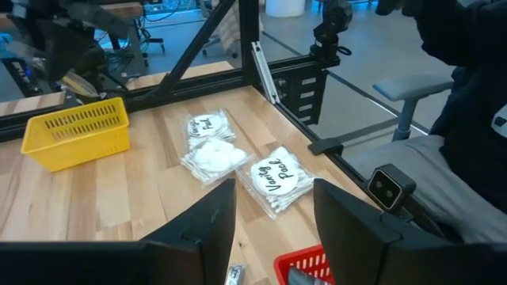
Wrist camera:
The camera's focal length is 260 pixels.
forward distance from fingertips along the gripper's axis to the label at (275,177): 23.7 centimeters.
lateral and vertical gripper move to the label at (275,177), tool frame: 1.8 centimeters right; 11.6 centimeters down.
